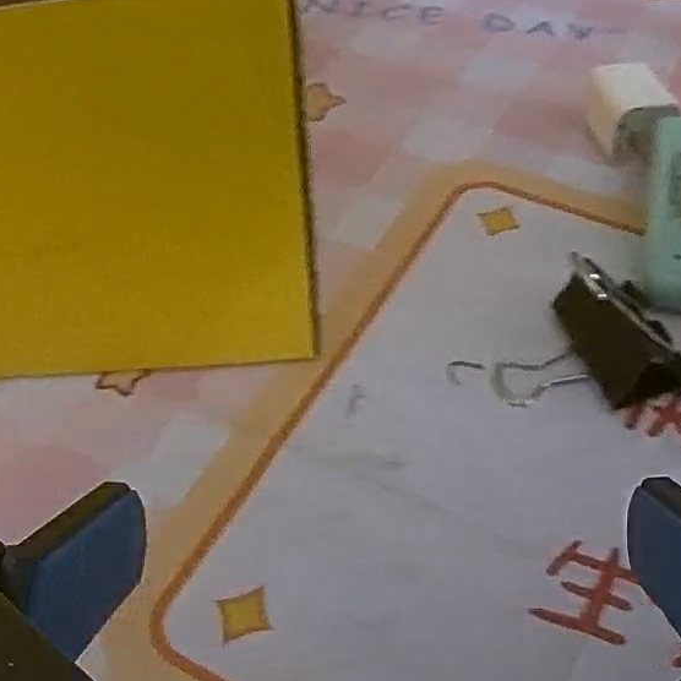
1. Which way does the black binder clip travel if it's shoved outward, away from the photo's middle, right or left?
right
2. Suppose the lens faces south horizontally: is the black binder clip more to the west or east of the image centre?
west
